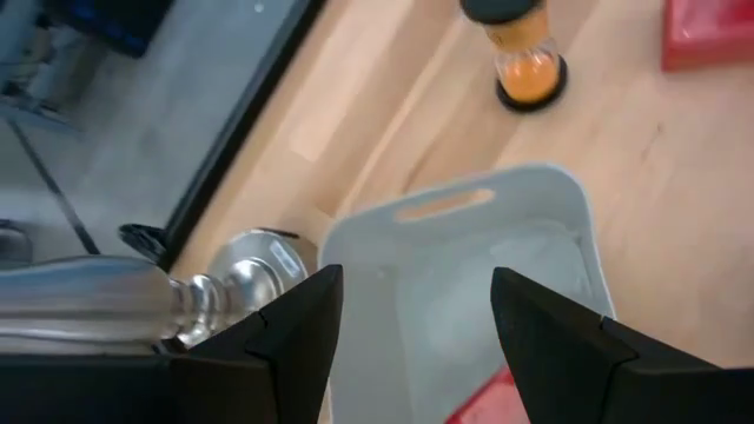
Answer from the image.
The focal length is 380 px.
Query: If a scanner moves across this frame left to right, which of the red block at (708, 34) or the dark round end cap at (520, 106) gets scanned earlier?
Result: The dark round end cap.
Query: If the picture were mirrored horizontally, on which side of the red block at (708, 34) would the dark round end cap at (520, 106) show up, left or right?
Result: Right.
